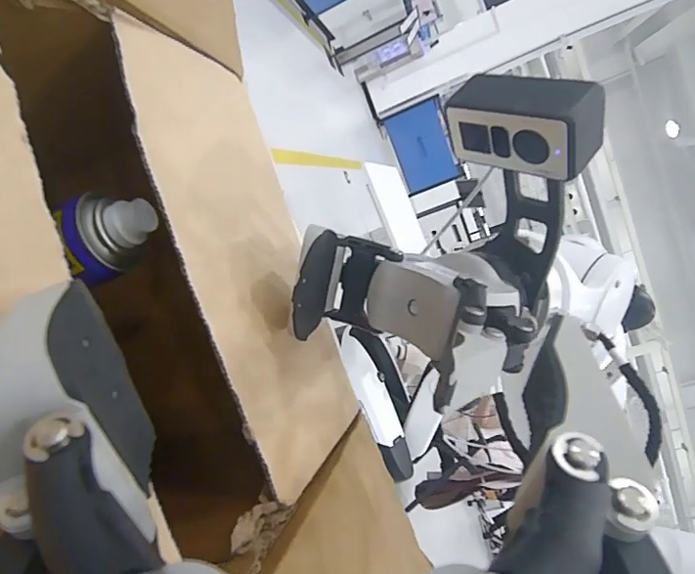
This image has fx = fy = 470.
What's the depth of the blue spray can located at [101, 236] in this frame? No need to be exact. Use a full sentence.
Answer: The blue spray can located at [101, 236] sits 8 inches from the camera.
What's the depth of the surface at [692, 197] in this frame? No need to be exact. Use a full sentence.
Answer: The surface at [692, 197] sits 220 inches from the camera.
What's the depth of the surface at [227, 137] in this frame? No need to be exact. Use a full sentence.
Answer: The surface at [227, 137] sits 10 inches from the camera.
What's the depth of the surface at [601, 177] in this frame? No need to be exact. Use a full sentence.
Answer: The surface at [601, 177] sits 236 inches from the camera.
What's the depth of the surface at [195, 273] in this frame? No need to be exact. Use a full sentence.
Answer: The surface at [195, 273] sits 8 inches from the camera.
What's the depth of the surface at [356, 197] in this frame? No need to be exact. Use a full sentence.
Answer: The surface at [356, 197] sits 155 inches from the camera.
